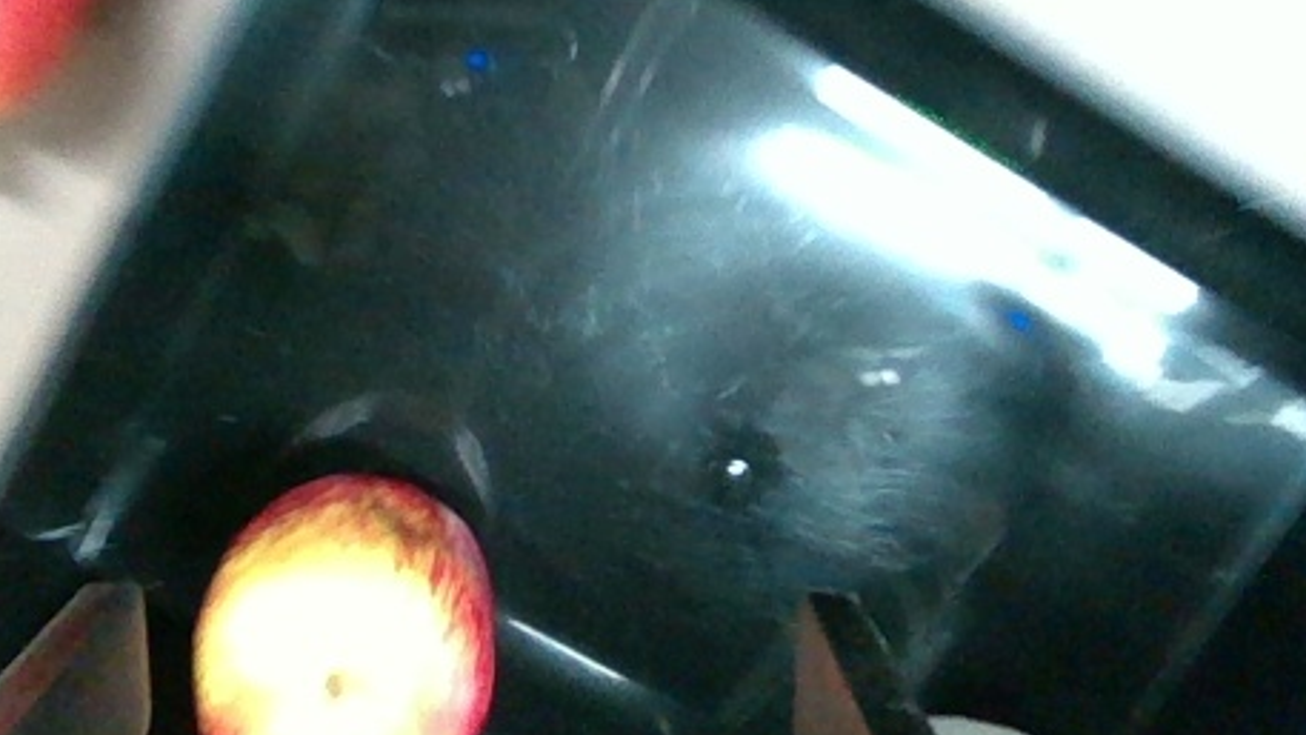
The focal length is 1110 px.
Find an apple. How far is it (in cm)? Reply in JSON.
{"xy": [341, 650], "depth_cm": 23.8}
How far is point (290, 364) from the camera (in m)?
0.29
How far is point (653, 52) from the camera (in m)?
0.28
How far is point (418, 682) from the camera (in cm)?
24.0
